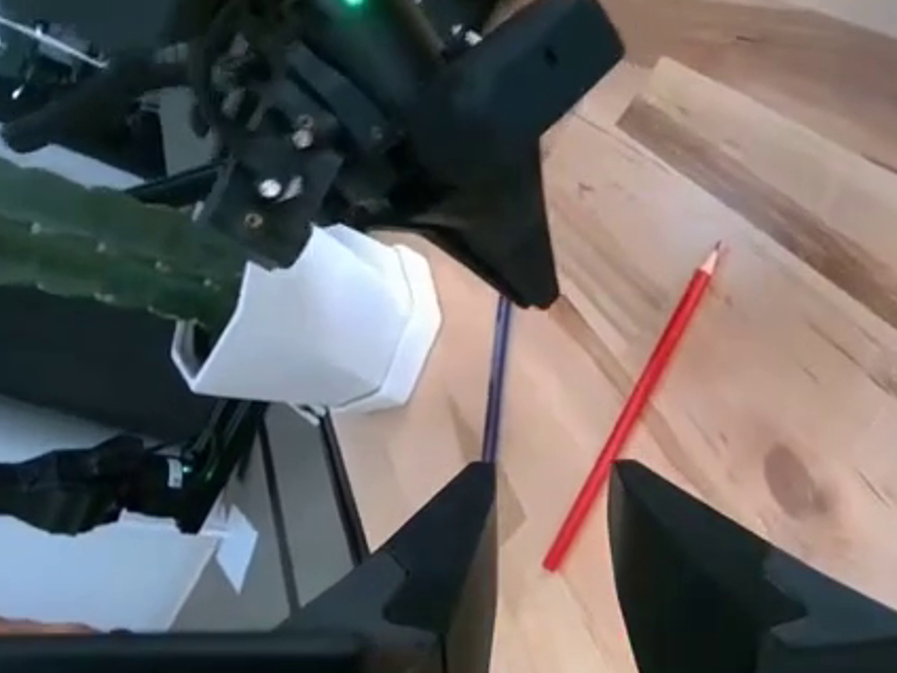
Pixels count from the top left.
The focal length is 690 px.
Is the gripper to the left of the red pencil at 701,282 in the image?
Yes.
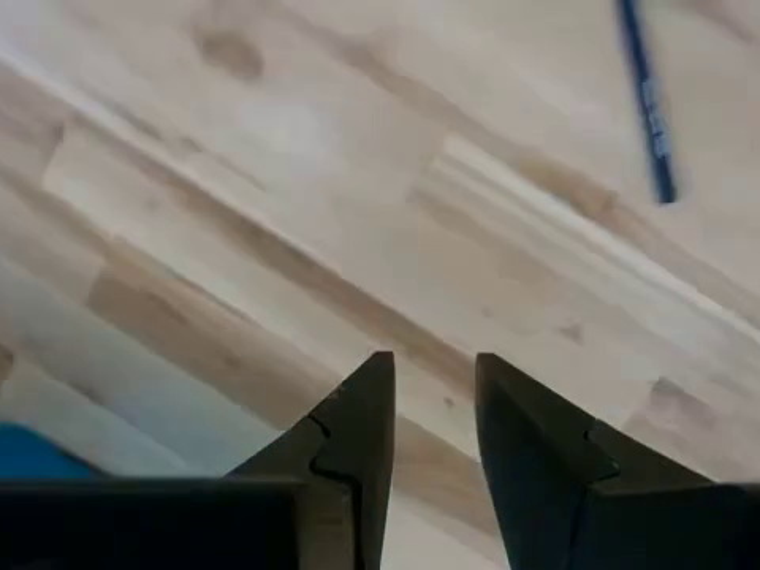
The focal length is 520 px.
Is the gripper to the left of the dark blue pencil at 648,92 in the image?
Yes.
